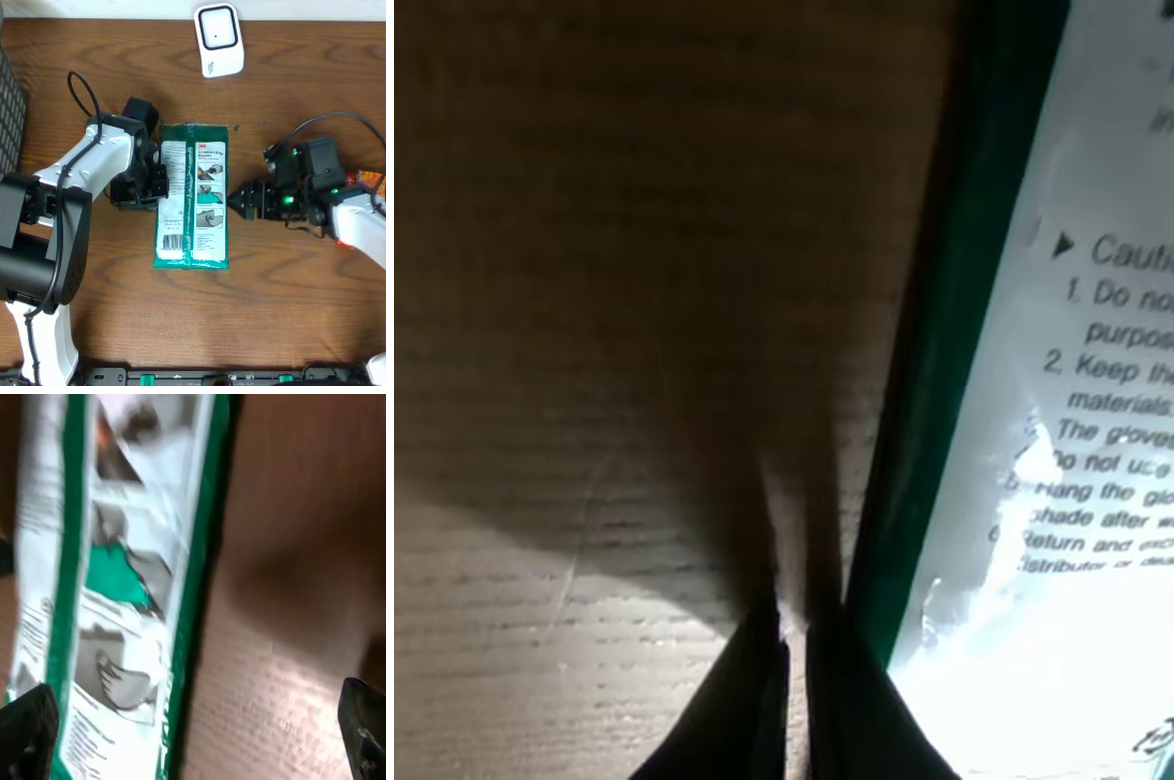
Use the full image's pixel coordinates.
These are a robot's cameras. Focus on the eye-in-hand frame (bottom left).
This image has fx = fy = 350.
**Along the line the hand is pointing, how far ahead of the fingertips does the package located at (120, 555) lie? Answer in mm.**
60

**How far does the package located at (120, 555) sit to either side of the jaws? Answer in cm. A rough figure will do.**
3 to the left

